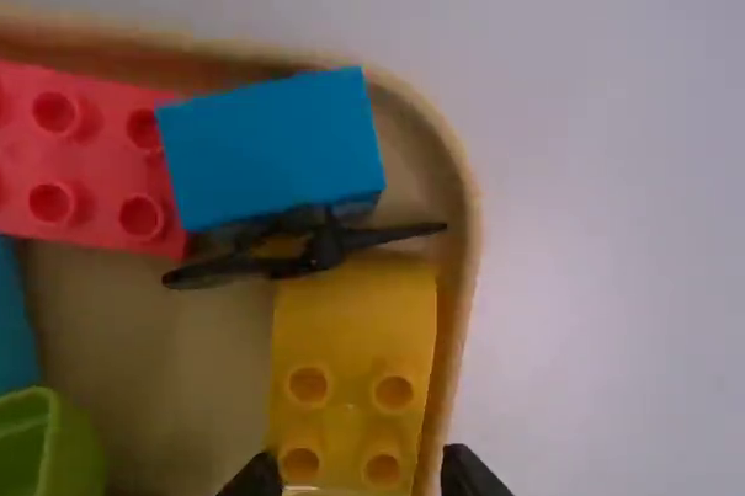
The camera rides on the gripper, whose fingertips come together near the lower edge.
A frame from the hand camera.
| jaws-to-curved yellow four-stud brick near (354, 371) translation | left: 0.2 centimeters / up: 2.0 centimeters / forward: 0.6 centimeters |
